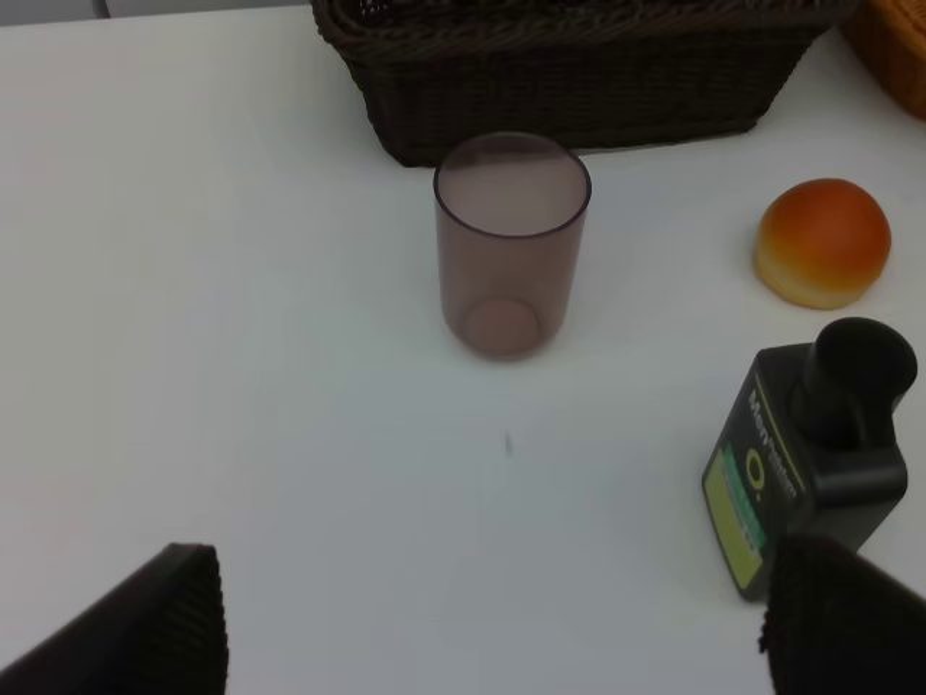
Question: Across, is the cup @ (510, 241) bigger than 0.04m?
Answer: Yes.

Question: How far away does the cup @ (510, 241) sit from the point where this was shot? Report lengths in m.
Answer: Around 0.353m.

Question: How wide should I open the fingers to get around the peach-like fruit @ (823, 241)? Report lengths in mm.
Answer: My estimate is 64mm.

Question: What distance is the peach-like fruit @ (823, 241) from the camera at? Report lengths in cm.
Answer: Depth: 42.9cm.

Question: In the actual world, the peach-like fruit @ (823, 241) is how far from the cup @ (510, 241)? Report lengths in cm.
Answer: approx 17.4cm

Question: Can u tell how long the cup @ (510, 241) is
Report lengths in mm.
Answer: 106mm, roughly.

